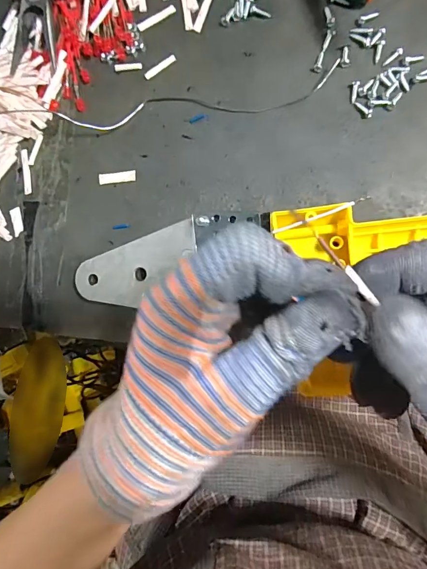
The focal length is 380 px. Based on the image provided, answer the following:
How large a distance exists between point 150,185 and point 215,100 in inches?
3.03

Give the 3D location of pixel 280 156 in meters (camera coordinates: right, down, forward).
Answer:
(0.047, -0.091, 0.265)

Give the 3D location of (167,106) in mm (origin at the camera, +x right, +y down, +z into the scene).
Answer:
(-34, -130, 274)

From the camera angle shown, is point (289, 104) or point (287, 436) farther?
point (287, 436)

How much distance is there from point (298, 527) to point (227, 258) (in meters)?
0.204

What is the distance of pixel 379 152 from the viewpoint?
0.256m

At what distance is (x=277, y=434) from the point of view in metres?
0.329

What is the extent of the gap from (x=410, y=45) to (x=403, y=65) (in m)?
0.015

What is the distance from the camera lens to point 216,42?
0.271 metres

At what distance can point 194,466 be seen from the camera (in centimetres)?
14.2

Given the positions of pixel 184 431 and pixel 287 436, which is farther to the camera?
pixel 287 436

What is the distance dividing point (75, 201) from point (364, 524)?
12.46 inches

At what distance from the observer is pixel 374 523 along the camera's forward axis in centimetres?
27.9

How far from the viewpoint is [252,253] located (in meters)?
0.127

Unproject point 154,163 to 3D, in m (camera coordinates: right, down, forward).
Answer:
(-0.043, -0.088, 0.275)

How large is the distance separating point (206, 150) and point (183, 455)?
0.207 m

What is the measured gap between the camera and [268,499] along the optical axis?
29.3cm

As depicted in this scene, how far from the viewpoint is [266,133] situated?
0.266m

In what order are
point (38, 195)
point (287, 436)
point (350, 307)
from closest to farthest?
point (350, 307), point (38, 195), point (287, 436)

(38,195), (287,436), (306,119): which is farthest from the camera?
(287,436)

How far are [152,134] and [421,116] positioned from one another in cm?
18.7

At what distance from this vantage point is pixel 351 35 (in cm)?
25.8

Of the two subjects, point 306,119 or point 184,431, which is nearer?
point 184,431
